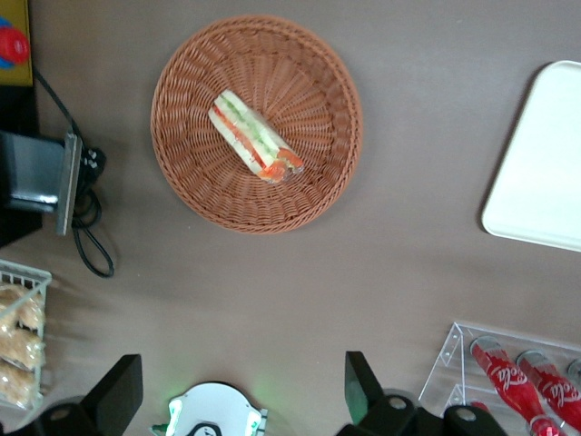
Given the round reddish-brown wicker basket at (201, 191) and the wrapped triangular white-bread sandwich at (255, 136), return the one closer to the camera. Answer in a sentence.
The wrapped triangular white-bread sandwich is closer to the camera.

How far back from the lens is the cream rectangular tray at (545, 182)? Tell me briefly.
Looks like 544 mm.

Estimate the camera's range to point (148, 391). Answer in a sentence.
It's roughly 708 mm from the lens.

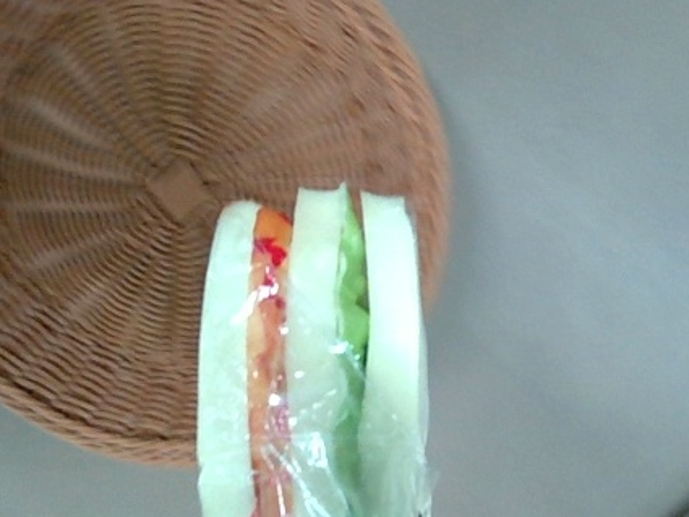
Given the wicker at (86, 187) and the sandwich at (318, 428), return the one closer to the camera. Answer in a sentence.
The sandwich is closer to the camera.

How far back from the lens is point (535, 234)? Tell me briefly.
Looks like 360 mm.

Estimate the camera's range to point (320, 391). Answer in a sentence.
It's roughly 133 mm from the lens.

